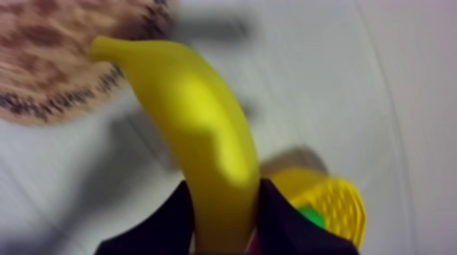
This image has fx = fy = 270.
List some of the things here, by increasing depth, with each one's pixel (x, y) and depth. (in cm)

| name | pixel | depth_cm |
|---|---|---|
| brown patterned plate | [47, 76] | 23.5 |
| yellow plastic basket | [339, 203] | 32.9 |

